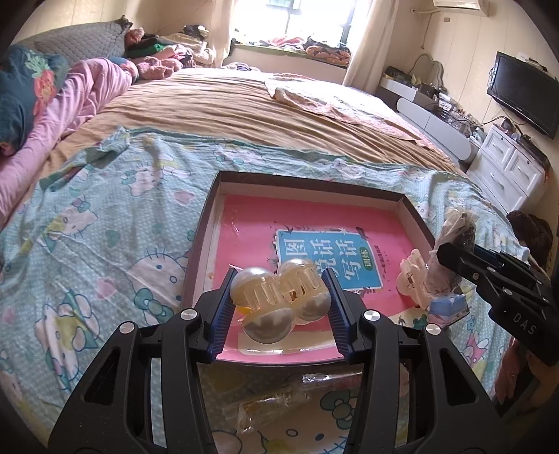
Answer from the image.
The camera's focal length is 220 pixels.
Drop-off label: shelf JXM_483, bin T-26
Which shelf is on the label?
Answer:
Shelf JXM_483
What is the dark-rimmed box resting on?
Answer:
The bed
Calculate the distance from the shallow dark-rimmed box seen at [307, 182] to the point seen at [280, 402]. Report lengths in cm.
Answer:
26.3
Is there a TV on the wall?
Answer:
Yes, a dark flat screen is mounted on the wall at the right.
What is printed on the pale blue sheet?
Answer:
It has a colorful cartoon print.
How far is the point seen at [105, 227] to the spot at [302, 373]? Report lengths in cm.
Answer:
28.0
